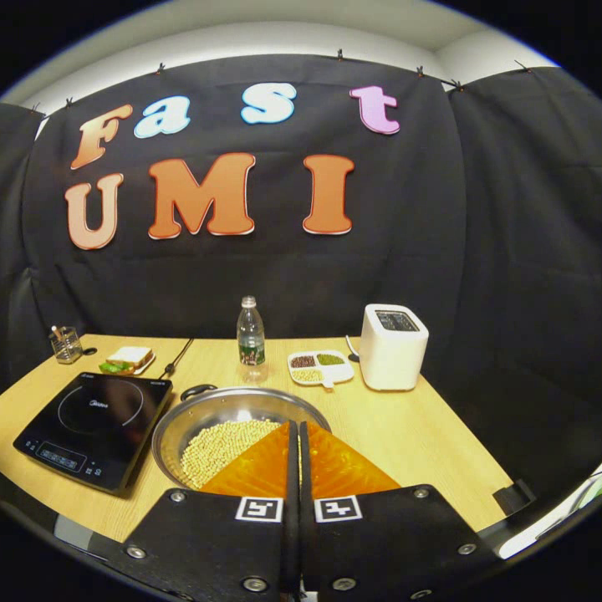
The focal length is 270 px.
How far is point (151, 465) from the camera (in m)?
0.302
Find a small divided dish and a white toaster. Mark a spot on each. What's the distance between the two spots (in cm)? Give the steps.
Small divided dish: pixel (317, 366), depth ≈ 63.6 cm
White toaster: pixel (391, 349), depth ≈ 50.2 cm
Gap in the image plane ≈ 15.3 cm
Depth gap = 63.6 - 50.2 = 13.4 cm
Distance = sqrt(gap in the image plane^2 + depth gap^2) = sqrt(15.3^2 + 13.4^2) = 20.3 cm
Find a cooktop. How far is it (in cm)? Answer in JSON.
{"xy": [87, 433], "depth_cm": 29.4}
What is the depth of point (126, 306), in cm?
83.0
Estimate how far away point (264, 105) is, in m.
0.663
